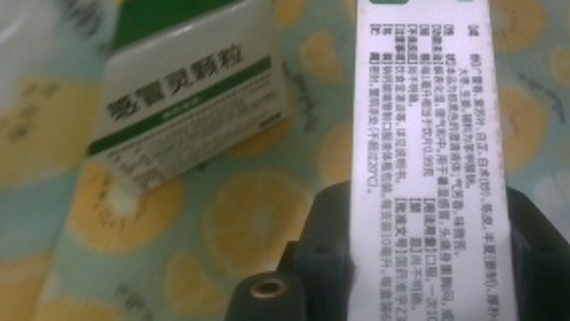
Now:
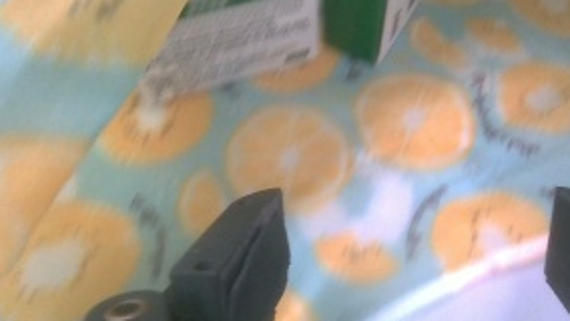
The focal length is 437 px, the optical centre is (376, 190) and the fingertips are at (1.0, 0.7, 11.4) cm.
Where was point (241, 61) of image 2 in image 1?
[218, 140]
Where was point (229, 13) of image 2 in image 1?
[202, 107]
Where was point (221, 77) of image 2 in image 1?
[201, 157]
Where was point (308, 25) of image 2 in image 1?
[276, 95]
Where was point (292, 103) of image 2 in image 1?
[257, 167]
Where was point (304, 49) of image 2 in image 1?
[274, 114]
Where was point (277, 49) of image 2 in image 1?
[250, 121]
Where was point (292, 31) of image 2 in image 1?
[261, 104]
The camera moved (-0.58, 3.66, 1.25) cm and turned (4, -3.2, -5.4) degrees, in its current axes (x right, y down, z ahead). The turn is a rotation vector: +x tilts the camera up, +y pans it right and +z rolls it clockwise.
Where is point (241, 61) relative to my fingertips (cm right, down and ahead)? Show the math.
Same point in image 1: (218, 140)
Lens distortion: small
Without the rotation = (218, 140) rotated by (-4, 3.2, 5.4) degrees = (250, 158)
Disparity in y = 158 - 61 = 97 px
Pixels from centre = 158 - 190 = -32 px
Depth = (focal length * move down - pixels from centre * move ahead) / disparity = (437 * 3.66 - (-32) * 1.25) / 97 = (1599.42 - (-40)) / 97 = 1639.42 / 97 = 16.9 cm
Right of the camera = (x - centre x) * depth / focal length = (241 - 376) * 16.9 / 437 = -5.2 cm
Down from the camera = (y - centre y) * depth / focal length = (61 - 190) * 16.9 / 437 = -5.0 cm
From the fingertips = (right, down, depth) - fingertips = (-5.2, -5.0, 16.9) - (1.0, 0.7, 11.4) = (-6.2, -5.7, 5.5) cm
Is that point where the fingertips would close? no
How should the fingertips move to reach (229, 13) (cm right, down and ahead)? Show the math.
Same point in image 1: (202, 107)
Lens distortion: small
Without the rotation = (202, 107) rotated by (-4, 3.2, 5.4) degrees = (238, 125)
Disparity in y = 125 - 13 = 112 px
Pixels from centre = 125 - 190 = -65 px
Depth = (focal length * move down - pixels from centre * move ahead) / disparity = (437 * 3.66 - (-65) * 1.25) / 112 = (1599.42 - (-81.25)) / 112 = 1680.67 / 112 = 15.0 cm
Right of the camera = (x - centre x) * depth / focal length = (229 - 376) * 15.0 / 437 = -5.0 cm
Down from the camera = (y - centre y) * depth / focal length = (13 - 190) * 15.0 / 437 = -6.1 cm
From the fingertips = (right, down, depth) - fingertips = (-5.0, -6.1, 15.0) - (1.0, 0.7, 11.4) = (-6.0, -6.8, 3.6) cm
Is that point where the fingertips would close? no
